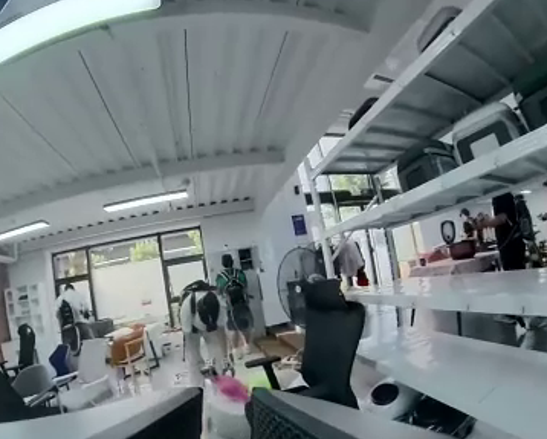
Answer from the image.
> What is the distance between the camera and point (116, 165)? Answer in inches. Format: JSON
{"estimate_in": 98.1}
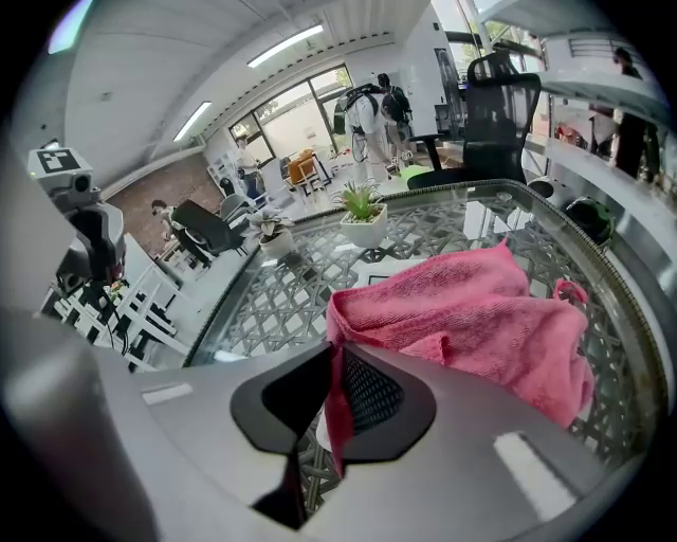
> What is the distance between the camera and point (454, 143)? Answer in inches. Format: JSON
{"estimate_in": 85.9}
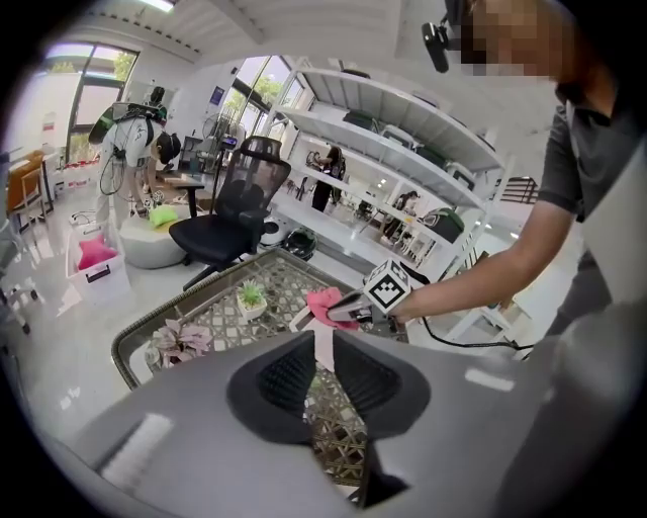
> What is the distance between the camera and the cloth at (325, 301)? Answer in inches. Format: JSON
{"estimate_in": 15.0}
